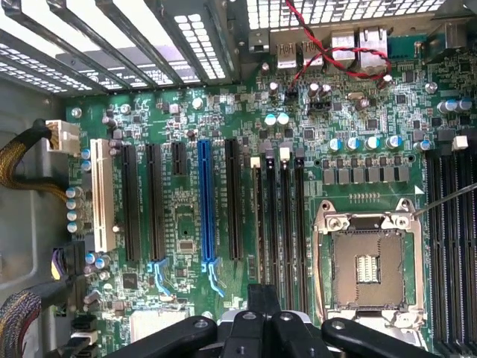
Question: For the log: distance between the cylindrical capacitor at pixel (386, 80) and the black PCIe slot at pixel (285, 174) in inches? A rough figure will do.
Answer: 4 inches or so.

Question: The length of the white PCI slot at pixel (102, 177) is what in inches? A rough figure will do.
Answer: 3 inches end to end.

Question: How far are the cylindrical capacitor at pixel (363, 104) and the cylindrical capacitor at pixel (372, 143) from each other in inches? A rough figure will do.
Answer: Around 1 inch, point to point.

